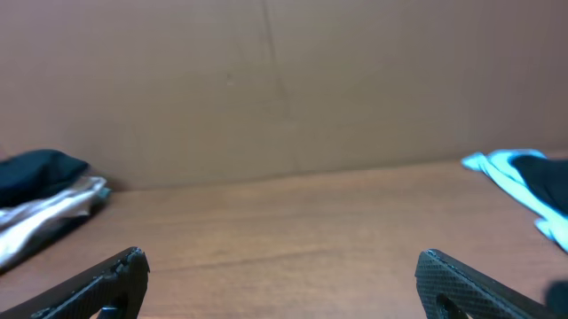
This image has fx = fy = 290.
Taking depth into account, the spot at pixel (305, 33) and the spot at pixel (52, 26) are 53.2 centimetres apart.
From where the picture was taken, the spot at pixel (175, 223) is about 56.3 centimetres away.
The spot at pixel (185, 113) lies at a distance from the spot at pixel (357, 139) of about 37.7 centimetres.
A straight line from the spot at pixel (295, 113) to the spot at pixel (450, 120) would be 30.1 centimetres long.
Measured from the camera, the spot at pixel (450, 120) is 55.4 centimetres away.
